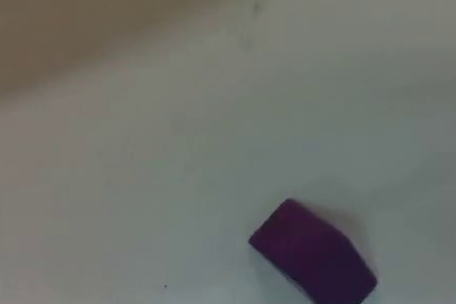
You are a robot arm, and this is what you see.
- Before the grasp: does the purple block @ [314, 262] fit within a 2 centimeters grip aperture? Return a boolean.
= false
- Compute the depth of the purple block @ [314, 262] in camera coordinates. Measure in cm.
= 28.7
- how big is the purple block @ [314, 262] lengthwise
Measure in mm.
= 60
